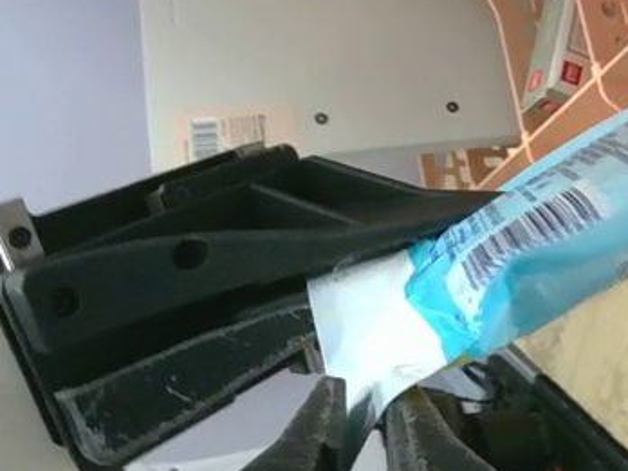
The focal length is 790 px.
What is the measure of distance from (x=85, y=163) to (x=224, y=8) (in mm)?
271

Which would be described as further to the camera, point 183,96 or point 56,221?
point 183,96

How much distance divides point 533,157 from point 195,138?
211mm

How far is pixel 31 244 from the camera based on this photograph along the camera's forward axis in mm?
213

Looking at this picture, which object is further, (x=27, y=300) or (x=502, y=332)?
(x=27, y=300)

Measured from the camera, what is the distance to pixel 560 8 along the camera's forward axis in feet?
1.550

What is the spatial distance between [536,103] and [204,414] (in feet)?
1.078

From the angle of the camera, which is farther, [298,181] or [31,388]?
[298,181]

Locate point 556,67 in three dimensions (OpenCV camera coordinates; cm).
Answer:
(14.1, -9.7, 45.3)

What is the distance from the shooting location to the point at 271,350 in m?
0.210

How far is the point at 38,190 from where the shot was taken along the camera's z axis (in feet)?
2.448

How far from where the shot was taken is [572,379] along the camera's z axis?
1.947ft

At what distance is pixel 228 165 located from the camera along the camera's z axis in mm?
246

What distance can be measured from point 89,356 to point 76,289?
0.019m

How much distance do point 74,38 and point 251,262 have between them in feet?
1.871

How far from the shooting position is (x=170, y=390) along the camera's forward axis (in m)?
0.207

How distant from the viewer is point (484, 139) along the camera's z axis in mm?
513

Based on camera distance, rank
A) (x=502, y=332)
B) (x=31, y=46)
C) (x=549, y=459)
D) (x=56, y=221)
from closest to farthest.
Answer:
(x=502, y=332), (x=56, y=221), (x=549, y=459), (x=31, y=46)

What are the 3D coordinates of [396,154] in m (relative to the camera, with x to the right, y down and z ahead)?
(0.055, -0.052, 0.519)

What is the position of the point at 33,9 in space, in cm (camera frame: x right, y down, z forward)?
(-23.5, -18.8, 69.8)

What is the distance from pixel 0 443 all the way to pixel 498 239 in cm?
14.6

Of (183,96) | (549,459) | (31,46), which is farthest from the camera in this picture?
(31,46)

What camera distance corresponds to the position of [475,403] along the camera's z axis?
0.698m
